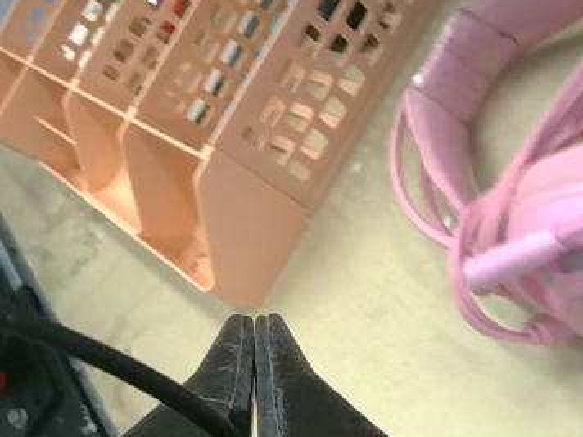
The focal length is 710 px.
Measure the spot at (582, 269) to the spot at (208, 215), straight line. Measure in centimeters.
roughly 19.8 cm
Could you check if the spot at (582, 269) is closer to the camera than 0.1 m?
no
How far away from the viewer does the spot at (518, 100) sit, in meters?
roughly 0.366 m
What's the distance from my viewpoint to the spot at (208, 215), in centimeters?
roughly 36.7 cm
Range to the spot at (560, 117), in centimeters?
roughly 25.7 cm
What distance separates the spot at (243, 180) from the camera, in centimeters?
roughly 37.5 cm
